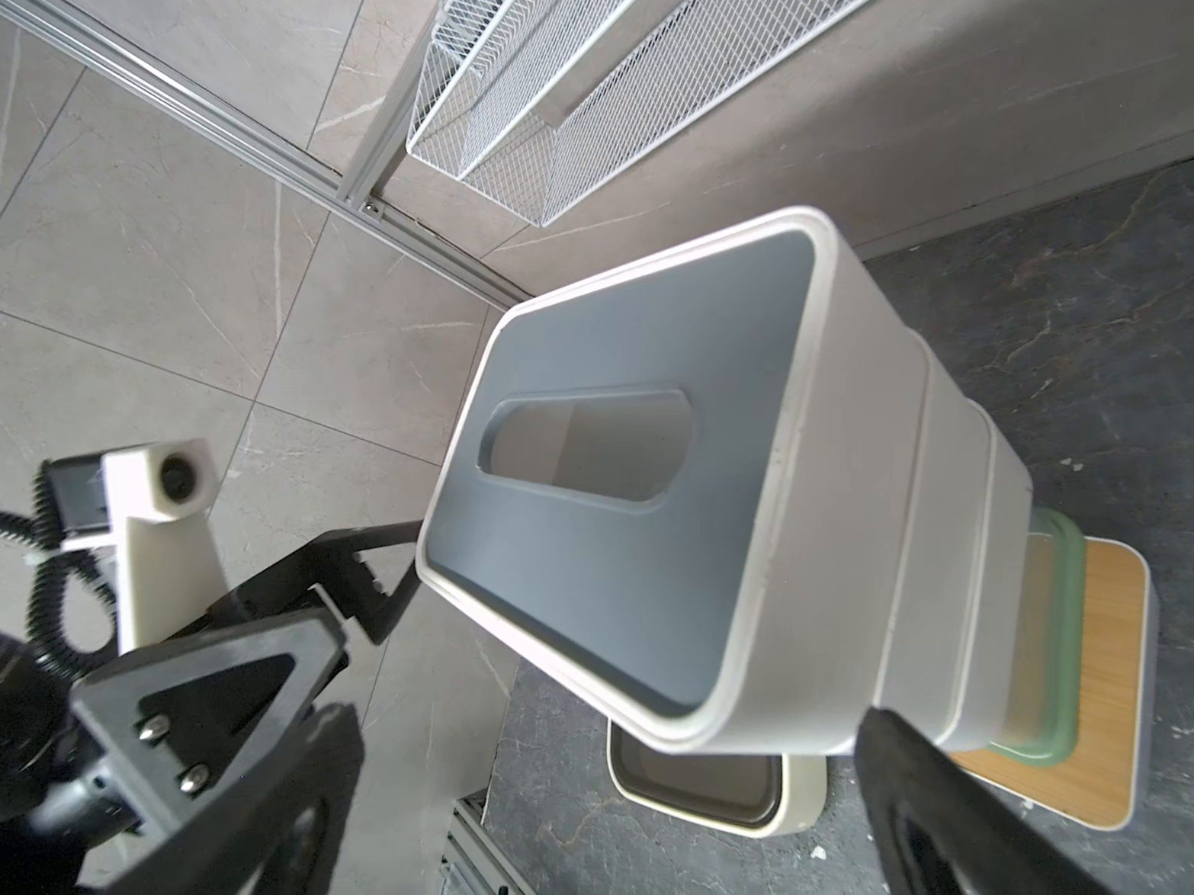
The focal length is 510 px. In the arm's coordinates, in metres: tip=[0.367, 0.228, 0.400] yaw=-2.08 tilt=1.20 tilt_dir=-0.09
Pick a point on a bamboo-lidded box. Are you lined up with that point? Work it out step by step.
Bamboo-lidded box: at (1107, 676)
Going straight down, the gripper lands at: (684, 737)
Gap right in the picture ~ 0.048 m
Gap up in the picture ~ 0.037 m
Picture right, in the arm's axes = (cos(yaw), sin(yaw)) = (cos(-2.08), sin(-2.08)) = (-0.487, -0.873)
Picture up, in the arm's axes = (-sin(yaw), cos(yaw)) = (0.873, -0.487)
Move = gap right * picture right + gap up * picture up = 0.048 * (-0.487, -0.873) + 0.037 * (0.873, -0.487) = (0.009, -0.060) m
New position = tip + move = (0.367, 0.228) + (0.009, -0.060) = (0.376, 0.168) m
Distance to move = sqrt(0.009**2 + (-0.060)**2) = 0.061 m
Lined up (within 0.02 m)? 0.061 >= 0.02, so no
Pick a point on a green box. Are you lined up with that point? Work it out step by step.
Green box: at (1050, 661)
Going straight down, the gripper lands at: (684, 737)
Gap right in the picture ~ 0.029 m
Gap up in the picture ~ 0.045 m
Picture right, in the arm's axes = (cos(yaw), sin(yaw)) = (cos(-2.08), sin(-2.08)) = (-0.487, -0.873)
Picture up, in the arm's axes = (-sin(yaw), cos(yaw)) = (0.873, -0.487)
Move = gap right * picture right + gap up * picture up = 0.029 * (-0.487, -0.873) + 0.045 * (0.873, -0.487) = (0.025, -0.047) m
New position = tip + move = (0.367, 0.228) + (0.025, -0.047) = (0.392, 0.181) m
Distance to move = sqrt(0.025**2 + (-0.047)**2) = 0.053 m
Lined up (within 0.02 m)? 0.053 >= 0.02, so no
